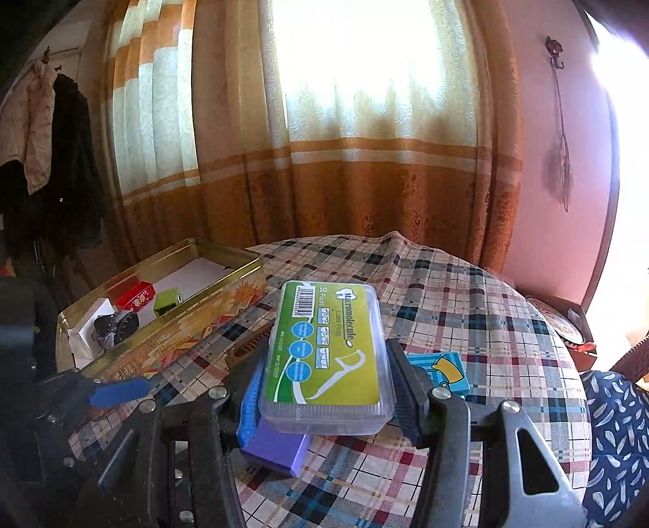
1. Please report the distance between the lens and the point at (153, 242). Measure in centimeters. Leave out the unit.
111.2
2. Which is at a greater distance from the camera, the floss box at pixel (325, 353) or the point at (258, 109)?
point at (258, 109)
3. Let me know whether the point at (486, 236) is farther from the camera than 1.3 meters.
No.
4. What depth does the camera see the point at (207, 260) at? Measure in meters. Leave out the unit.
0.392
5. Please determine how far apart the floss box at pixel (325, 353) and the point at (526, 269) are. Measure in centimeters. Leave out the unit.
84.8
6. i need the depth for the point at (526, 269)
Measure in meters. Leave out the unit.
0.629
